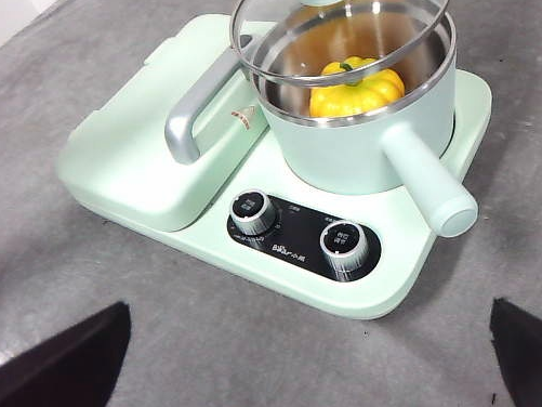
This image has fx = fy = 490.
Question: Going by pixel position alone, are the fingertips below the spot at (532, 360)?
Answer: No.

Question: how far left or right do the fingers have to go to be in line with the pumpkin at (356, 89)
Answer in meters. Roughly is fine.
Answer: Right by 0.04 meters.

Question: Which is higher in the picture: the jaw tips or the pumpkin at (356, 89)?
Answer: The pumpkin at (356, 89).

